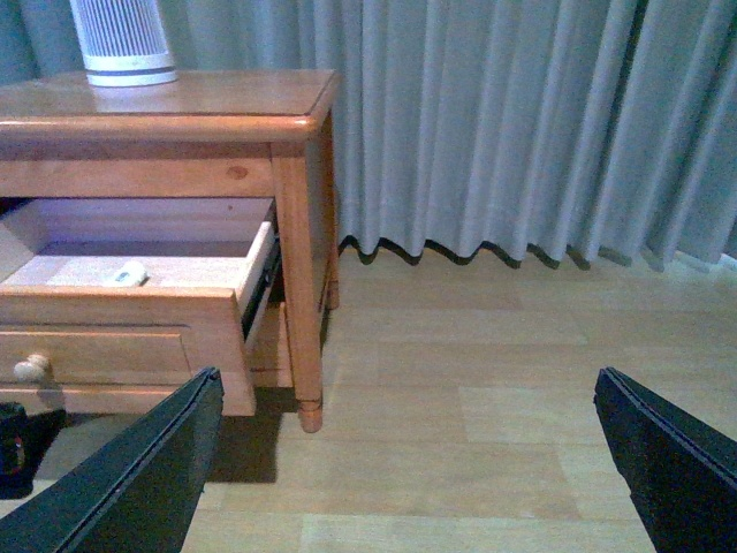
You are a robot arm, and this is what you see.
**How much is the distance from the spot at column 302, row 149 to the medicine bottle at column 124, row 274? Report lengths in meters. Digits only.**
0.253

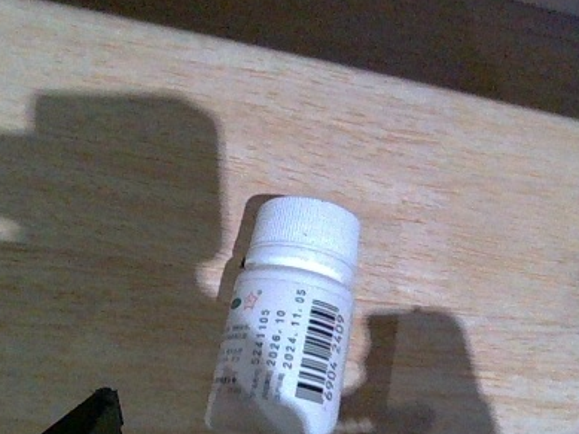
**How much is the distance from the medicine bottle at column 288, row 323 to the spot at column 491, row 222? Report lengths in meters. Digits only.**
0.083

